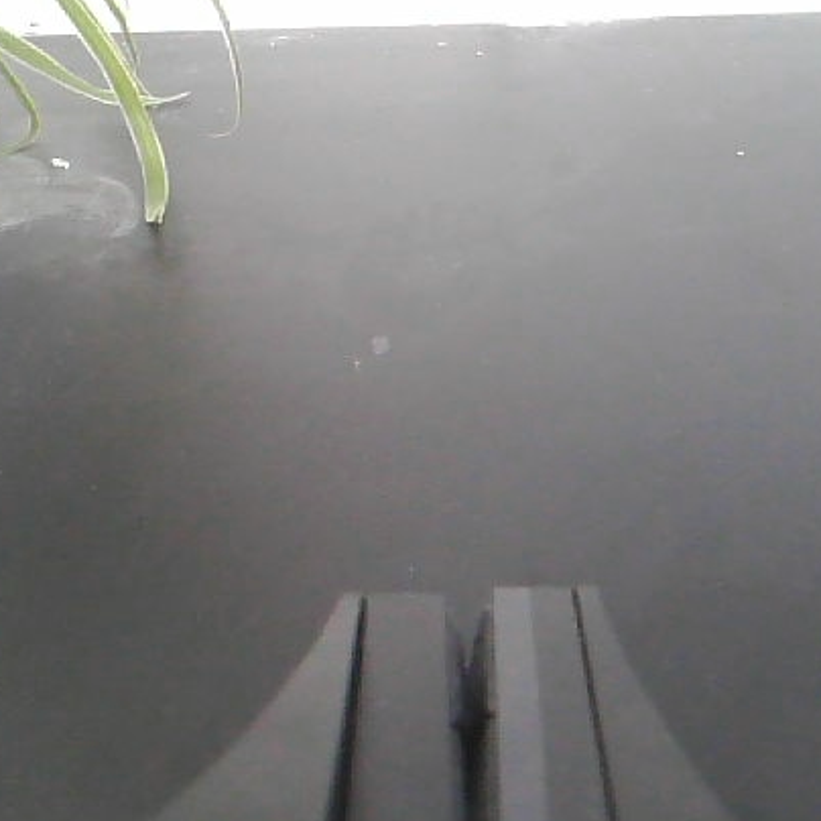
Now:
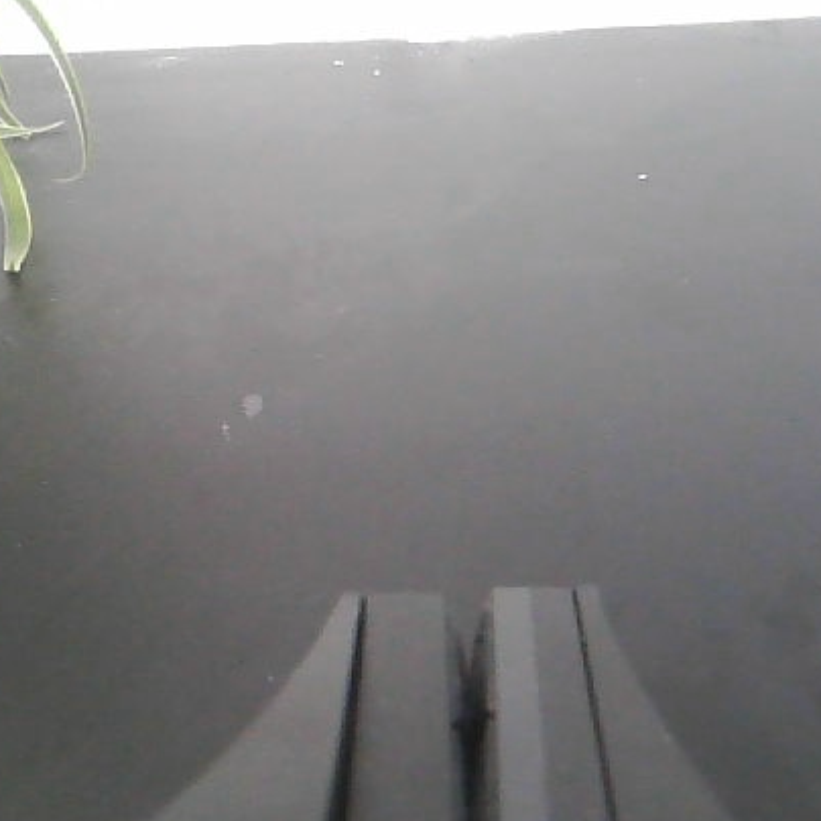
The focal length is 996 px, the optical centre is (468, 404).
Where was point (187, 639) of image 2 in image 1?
[332, 534]
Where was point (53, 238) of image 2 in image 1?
[190, 195]
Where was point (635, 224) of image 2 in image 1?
[732, 196]
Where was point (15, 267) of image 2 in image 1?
[157, 219]
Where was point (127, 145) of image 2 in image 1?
[249, 115]
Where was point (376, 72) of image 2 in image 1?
[480, 53]
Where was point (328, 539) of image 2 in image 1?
[452, 459]
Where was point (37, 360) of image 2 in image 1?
[182, 300]
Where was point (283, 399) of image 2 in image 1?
[405, 340]
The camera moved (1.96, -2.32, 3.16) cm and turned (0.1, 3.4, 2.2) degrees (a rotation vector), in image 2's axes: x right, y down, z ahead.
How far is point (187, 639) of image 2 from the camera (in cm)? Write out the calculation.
Same point in image 1: (332, 534)
Lens distortion: small
Corrected for the turn = (332, 534) rotated by (-0.1, -3.4, -2.2) degrees = (276, 543)
Disparity in y = 543 - 639 = -96 px
Pixels from centre = 543 - 404 = 139 px
Depth = (focal length * move down - pixels from centre * move ahead) / disparity = (996 * (-2.32) - 139 * 3.16) / (-96) = (-2310.72 - 439.24) / (-96) = -2749.96 / (-96) = 28.6 cm
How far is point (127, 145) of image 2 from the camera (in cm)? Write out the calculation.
Same point in image 1: (249, 115)
Lens distortion: small
Corrected for the turn = (249, 115) rotated by (-0.1, -3.4, -2.2) degrees = (175, 122)
Disparity in x = 175 - 127 = 48 px
Pixels from centre = 175 - 468 = -293 px
Depth = (focal length * move right - pixels from centre * move ahead) / disparity = (996 * 1.96 - (-293) * 3.16) / 48 = (1952.16 - (-925.88)) / 48 = 2878.04 / 48 = 60.0 cm
